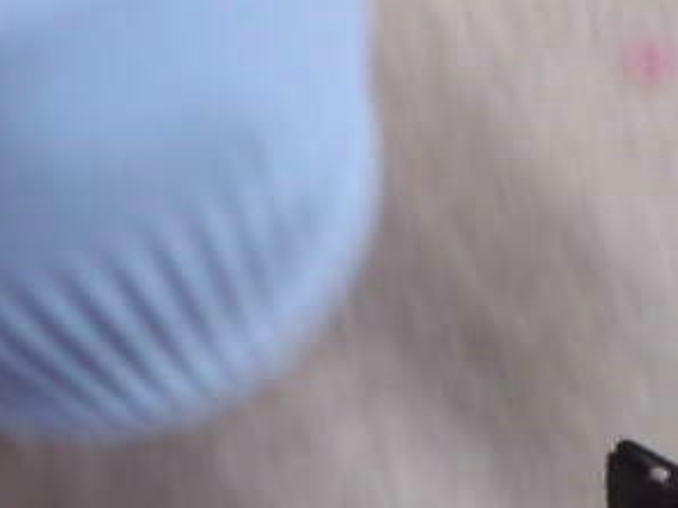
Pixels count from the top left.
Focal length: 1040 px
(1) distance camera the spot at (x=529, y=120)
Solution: 22.0 cm.
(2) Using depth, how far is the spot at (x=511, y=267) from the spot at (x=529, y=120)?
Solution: 3.3 cm.
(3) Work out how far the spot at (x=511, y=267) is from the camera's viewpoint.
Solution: 20.9 cm.
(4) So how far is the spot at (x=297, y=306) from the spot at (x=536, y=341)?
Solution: 7.5 cm.
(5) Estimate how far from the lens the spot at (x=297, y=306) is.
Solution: 14.6 cm.
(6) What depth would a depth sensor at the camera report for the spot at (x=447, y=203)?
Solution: 21.2 cm.
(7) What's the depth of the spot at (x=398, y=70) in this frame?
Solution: 22.0 cm.
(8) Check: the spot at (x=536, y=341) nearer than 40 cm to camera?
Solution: Yes.
